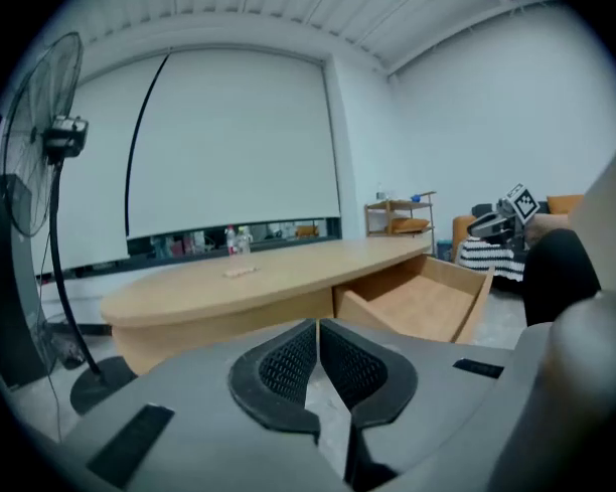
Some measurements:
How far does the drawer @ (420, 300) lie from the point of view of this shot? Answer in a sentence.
It's 29.9 centimetres away.

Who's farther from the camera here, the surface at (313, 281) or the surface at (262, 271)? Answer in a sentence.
It's the surface at (262, 271).

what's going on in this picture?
a gripper faces a light wooden table with an open drawer, in a white room with a standing fan, pale window blinds and a shelf in the back.

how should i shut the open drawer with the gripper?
push its front panel in gently

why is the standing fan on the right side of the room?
it's actually on the left

